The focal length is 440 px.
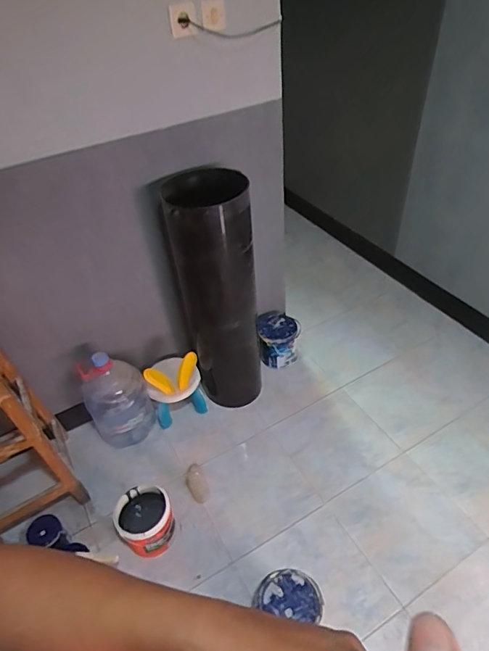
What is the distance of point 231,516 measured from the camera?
1657 millimetres

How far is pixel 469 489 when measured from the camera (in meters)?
1.662

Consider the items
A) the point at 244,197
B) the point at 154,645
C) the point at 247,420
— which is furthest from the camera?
the point at 247,420

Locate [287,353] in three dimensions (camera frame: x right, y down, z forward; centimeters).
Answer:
(20.3, 13.2, 208.6)

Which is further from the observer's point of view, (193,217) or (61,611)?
(193,217)

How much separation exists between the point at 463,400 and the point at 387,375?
0.324 m

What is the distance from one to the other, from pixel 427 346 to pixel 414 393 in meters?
0.286

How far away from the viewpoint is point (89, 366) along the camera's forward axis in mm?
1636

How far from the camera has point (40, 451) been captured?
1.478 meters

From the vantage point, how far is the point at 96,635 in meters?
0.318

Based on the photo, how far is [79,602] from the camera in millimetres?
332

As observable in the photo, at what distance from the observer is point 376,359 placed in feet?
6.916

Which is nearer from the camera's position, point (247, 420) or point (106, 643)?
point (106, 643)

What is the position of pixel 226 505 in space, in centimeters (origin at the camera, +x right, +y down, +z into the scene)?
(-6.7, 68.3, 167.8)

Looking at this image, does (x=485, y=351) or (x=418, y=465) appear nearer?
(x=418, y=465)

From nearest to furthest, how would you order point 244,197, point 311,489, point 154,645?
point 154,645
point 244,197
point 311,489

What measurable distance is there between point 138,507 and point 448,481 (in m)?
1.162

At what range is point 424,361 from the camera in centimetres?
204.6

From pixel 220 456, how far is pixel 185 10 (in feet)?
4.960

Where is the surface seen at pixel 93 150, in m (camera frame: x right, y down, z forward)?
(-0.446, -0.516, 1.305)

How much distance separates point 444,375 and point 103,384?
1458 millimetres

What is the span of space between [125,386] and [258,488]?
2.136ft

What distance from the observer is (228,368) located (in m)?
1.879
